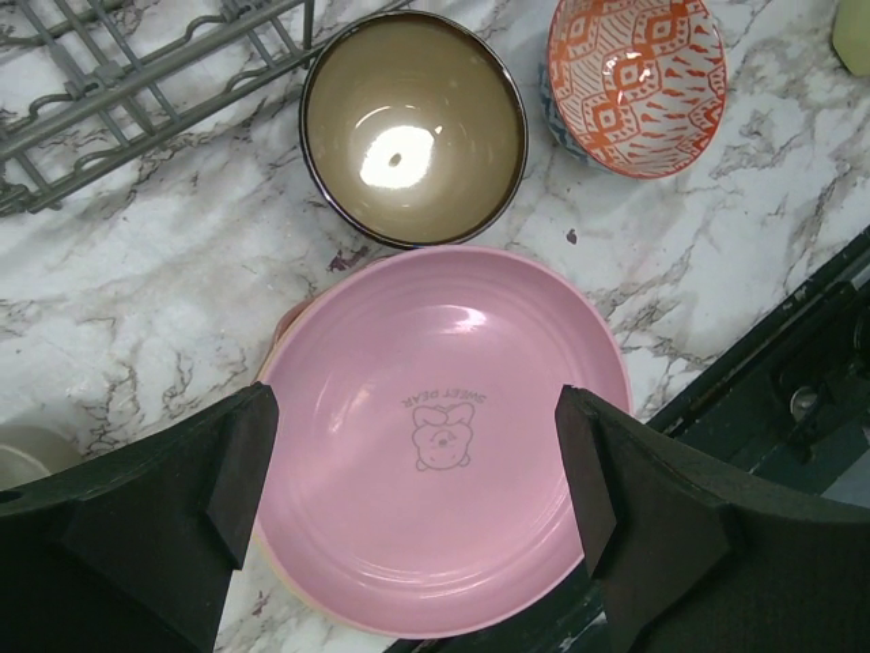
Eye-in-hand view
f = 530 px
Measured from the gripper's fingertips, the closer of the pink plate located at (x=415, y=517) and the red-patterned bowl located at (x=639, y=78) is the pink plate.
from the camera's view, the brown bowl located at (x=415, y=132) is, relative to the red-patterned bowl located at (x=639, y=78), on the left.
Toward the pink plate located at (x=415, y=517), the brown bowl located at (x=415, y=132) must move in the image in this vertical direction: down.
